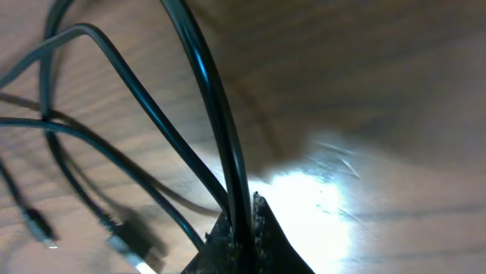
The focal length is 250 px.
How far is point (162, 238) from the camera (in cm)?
13.6
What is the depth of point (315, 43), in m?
0.088
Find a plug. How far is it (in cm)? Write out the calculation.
Position in the image: (36, 223)
Edges: (25, 209), (54, 248)
Size in pixels = √((54 − 25)² + (248 − 209)²) = 49 px
Actual size ≈ 3.1 cm
Distance = focal length × actual size ÷ size in pixels = 250 × 3.1 ÷ 49 = 15.8 cm
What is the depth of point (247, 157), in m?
0.109
